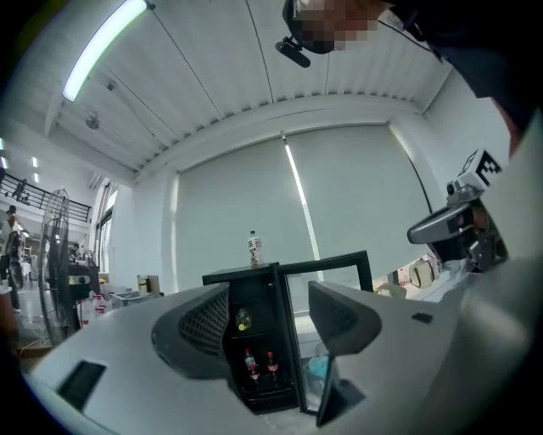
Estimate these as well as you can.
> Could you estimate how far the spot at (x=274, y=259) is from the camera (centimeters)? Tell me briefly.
The spot at (x=274, y=259) is at a depth of 130.7 centimeters.
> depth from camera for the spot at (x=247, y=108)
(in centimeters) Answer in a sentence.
The estimated depth of the spot at (x=247, y=108) from the camera is 147.4 centimeters.
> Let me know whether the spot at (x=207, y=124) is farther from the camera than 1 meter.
yes
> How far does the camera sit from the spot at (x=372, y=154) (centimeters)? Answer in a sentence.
From the viewpoint of this photo, the spot at (x=372, y=154) is 132.7 centimeters away.
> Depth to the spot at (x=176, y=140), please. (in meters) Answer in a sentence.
Looking through the camera, the spot at (x=176, y=140) is about 1.669 meters away.
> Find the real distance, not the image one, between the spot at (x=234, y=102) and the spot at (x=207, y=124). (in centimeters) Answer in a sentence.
In the real scene, the spot at (x=234, y=102) and the spot at (x=207, y=124) are separated by 55.3 centimeters, point to point.
